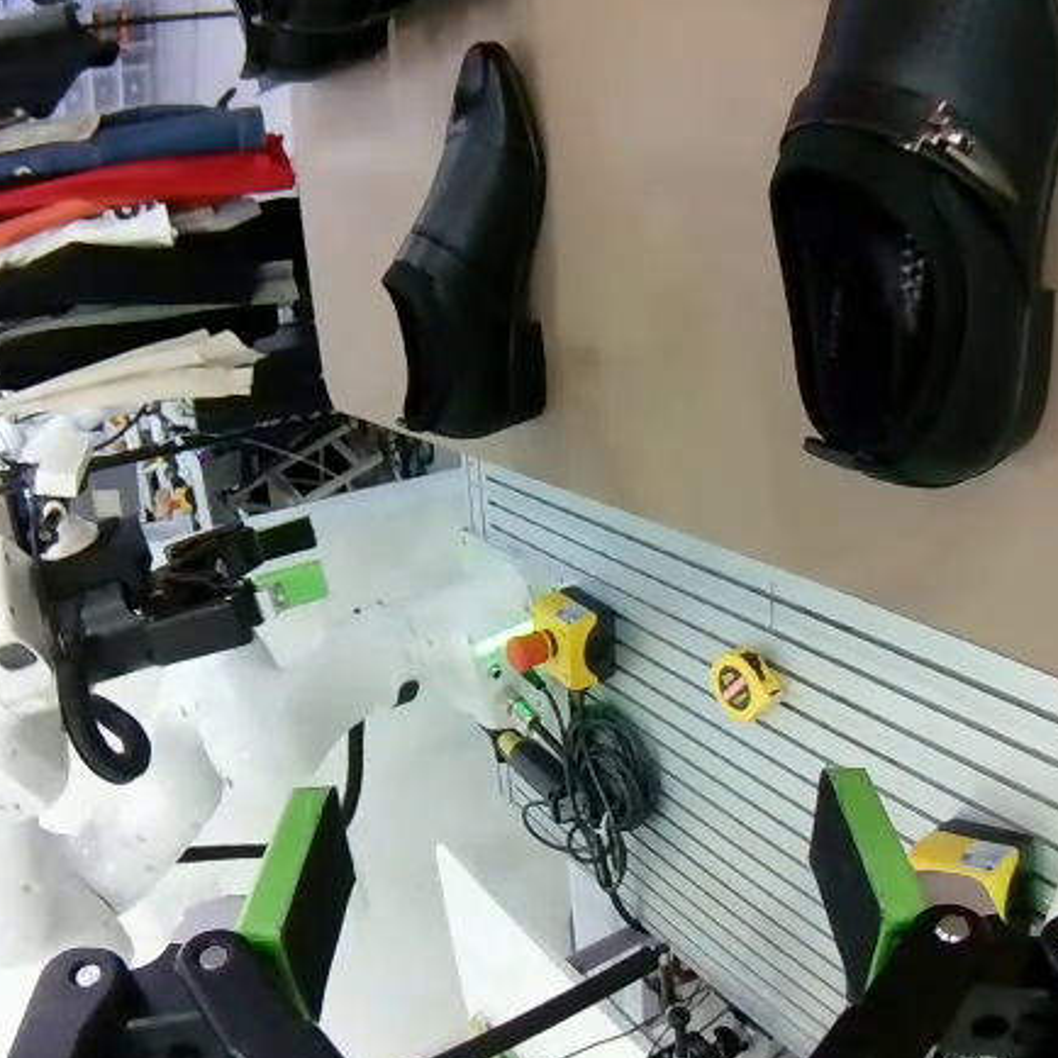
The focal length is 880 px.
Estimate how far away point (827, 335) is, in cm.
29.5
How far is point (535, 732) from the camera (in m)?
1.064
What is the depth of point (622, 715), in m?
0.924
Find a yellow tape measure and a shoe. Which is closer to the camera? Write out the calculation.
Yellow tape measure: at (747, 686), depth ≈ 70.6 cm
Shoe: at (915, 179), depth ≈ 25.1 cm
Compare the depths: 25.1 < 70.6
Answer: shoe
